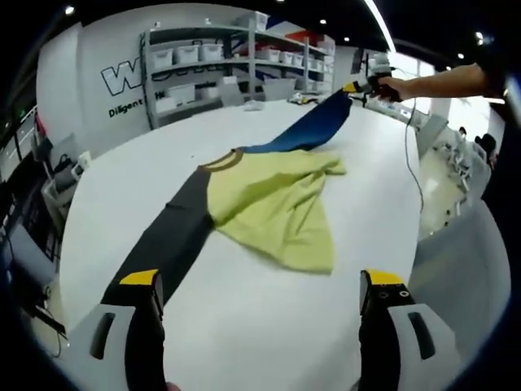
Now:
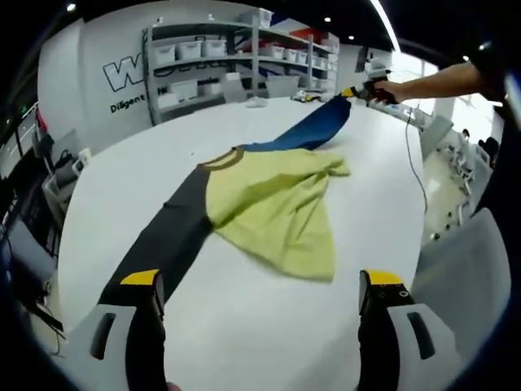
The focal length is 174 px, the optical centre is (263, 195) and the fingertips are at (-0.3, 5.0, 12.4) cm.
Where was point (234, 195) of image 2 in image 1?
[235, 195]
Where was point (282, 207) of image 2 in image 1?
[281, 205]
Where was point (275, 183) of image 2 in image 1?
[273, 182]
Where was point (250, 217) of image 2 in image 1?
[250, 214]
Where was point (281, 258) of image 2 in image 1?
[281, 253]
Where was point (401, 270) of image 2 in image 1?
[399, 268]
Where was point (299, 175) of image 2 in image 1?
[297, 174]
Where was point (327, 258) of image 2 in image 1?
[325, 252]
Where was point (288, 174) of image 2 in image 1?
[286, 174]
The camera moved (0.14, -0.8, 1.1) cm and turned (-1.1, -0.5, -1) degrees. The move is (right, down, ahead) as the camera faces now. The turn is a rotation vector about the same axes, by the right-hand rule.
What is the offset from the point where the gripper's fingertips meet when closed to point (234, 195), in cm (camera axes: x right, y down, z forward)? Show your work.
Same point in image 1: (235, 195)
Lens distortion: small
With the camera's turn undone = (235, 195) rotated by (1.1, 0.5, 1) degrees = (237, 191)
Disparity in y = 191 - 195 = -4 px, too small to triangulate
Depth ≈ 28.6 cm
Right of the camera = (x - centre x) * depth / focal length = (234 - 263) * 28.6 / 174 = -4.8 cm
Down from the camera = (y - centre y) * depth / focal length = (195 - 195) * 28.6 / 174 = 0.0 cm
Offset = (right, down, depth) - fingertips = (-4.8, 0.0, 28.6) - (-0.3, 5.0, 12.4) = (-4.5, -5.0, 16.2) cm
Is that point where the fingertips would close? no
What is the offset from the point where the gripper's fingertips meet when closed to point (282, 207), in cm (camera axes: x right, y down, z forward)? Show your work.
Same point in image 1: (281, 205)
Lens distortion: small
With the camera's turn undone = (281, 205) rotated by (1.1, 0.5, 1) degrees = (282, 202)
Disparity in y = 202 - 207 = -5 px, too small to triangulate
Depth ≈ 29.3 cm
Right of the camera = (x - centre x) * depth / focal length = (282 - 263) * 29.3 / 174 = 3.2 cm
Down from the camera = (y - centre y) * depth / focal length = (207 - 195) * 29.3 / 174 = 2.0 cm
Offset = (right, down, depth) - fingertips = (3.2, 2.0, 29.3) - (-0.3, 5.0, 12.4) = (3.5, -3.0, 16.9) cm
Is that point where the fingertips would close? no
